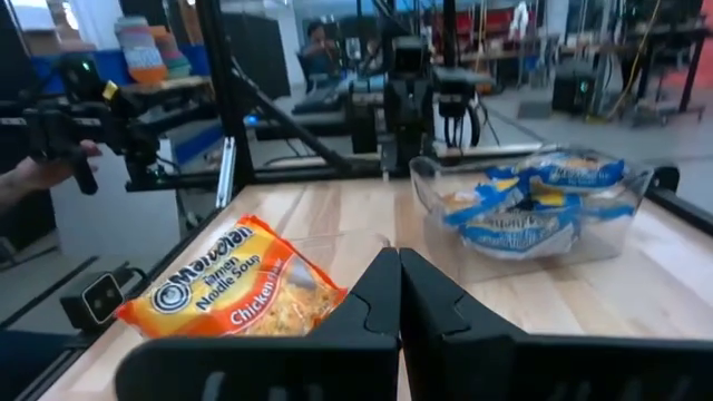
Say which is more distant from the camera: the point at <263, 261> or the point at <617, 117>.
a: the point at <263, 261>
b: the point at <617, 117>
b
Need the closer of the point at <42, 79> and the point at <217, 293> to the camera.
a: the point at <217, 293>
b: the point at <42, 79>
a
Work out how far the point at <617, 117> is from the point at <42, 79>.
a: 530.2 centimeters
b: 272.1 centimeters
a
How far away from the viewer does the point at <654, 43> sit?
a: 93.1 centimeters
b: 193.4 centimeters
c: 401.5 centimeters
c
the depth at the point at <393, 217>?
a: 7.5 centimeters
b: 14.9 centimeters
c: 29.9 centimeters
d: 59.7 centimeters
d
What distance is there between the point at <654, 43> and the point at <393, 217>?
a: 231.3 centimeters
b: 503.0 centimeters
b
